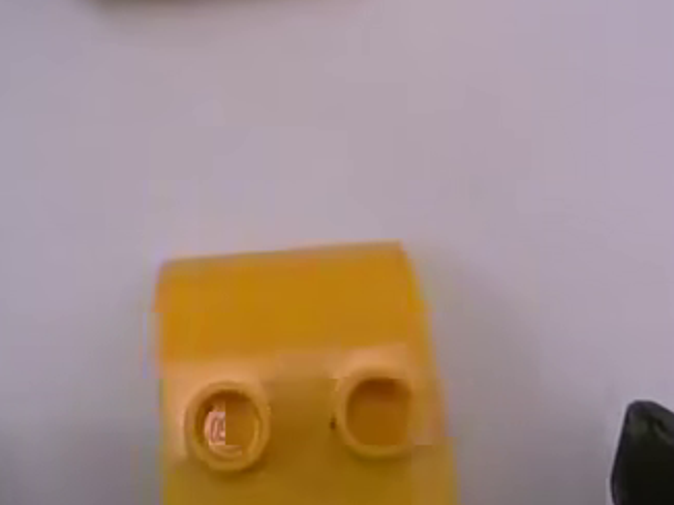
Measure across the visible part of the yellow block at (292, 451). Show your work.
Physical size ≈ 3.0 cm
Edge pixels: (162, 459), (446, 442)
Size in the image = sqrt((446 - 162)^2 + (459 - 442)^2) = 285 px
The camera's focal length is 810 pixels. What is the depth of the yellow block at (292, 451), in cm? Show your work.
Distance from the camera = focal length * physical size / size in the image = 810 * 3.0 / 285 = 8.5 cm
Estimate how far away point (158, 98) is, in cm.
12.7
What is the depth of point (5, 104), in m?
0.126
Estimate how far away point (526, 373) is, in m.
0.111
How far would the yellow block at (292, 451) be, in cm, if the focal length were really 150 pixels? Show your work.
Distance from the camera = focal length * physical size / size in the image = 150 * 3.0 / 285 = 1.6 cm
